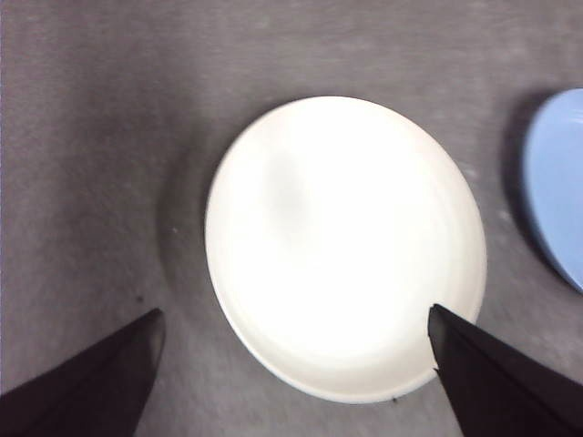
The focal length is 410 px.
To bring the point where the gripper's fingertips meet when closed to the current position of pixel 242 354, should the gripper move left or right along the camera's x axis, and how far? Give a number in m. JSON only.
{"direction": "left", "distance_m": 0.037}

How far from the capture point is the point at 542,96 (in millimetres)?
393

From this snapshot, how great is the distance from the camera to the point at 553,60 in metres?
0.409

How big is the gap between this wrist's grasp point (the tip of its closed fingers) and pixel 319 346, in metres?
0.166

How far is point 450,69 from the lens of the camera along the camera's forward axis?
36.8 centimetres

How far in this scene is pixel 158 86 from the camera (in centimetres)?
28.9

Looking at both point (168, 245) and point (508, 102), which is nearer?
point (168, 245)

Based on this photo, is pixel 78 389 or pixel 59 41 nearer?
pixel 78 389

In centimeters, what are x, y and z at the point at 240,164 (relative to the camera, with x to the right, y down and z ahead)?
(-3.8, -3.6, 27.4)

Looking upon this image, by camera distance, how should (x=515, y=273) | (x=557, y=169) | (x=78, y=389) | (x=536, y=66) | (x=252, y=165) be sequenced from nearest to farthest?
(x=78, y=389) < (x=252, y=165) < (x=515, y=273) < (x=557, y=169) < (x=536, y=66)

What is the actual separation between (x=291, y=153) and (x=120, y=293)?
0.485 feet

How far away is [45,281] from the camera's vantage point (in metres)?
0.244

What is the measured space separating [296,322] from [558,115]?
0.303 meters

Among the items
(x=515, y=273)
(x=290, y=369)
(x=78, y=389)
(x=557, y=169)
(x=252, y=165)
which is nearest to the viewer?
(x=78, y=389)

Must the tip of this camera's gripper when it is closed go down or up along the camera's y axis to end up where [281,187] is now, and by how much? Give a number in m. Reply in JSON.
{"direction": "up", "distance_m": 0.053}

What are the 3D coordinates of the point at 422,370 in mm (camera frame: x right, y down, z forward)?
(82, 100, 276)

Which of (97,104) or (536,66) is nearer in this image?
(97,104)

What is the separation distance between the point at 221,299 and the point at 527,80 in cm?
35.0

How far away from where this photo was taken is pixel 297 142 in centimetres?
30.3

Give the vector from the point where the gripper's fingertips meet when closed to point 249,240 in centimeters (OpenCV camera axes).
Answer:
(-3.4, -1.5, 15.8)

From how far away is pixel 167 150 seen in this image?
28.1 cm

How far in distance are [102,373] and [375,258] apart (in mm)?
238

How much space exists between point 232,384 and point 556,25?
18.05 inches

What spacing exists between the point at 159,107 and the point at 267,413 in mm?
216

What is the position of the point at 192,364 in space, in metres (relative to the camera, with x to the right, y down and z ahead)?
(-0.066, 0.091, 0.258)

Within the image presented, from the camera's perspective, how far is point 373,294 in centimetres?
29.9

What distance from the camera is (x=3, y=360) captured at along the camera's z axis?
23.0cm
